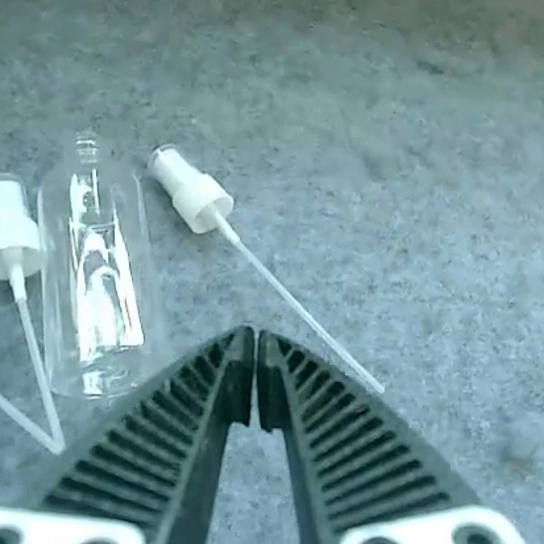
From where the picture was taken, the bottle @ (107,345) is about 9.2 inches away.
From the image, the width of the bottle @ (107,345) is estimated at 1.7 inches.
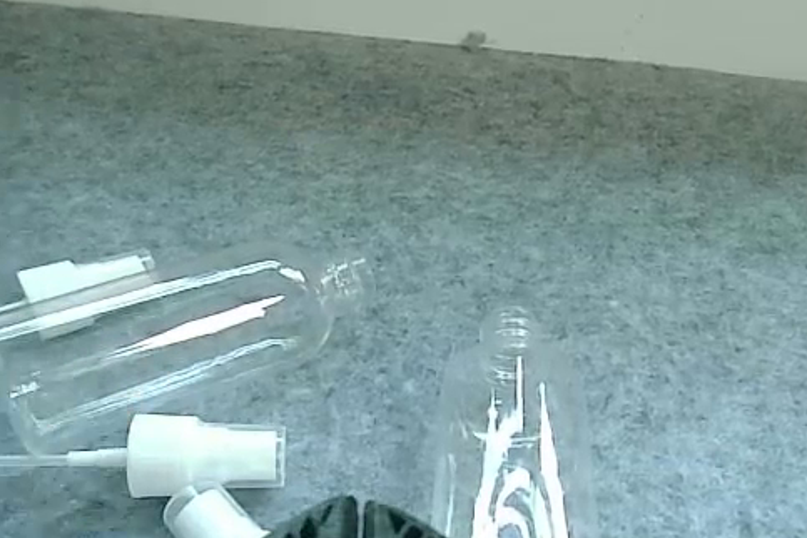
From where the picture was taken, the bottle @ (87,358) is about 9.6 inches away.
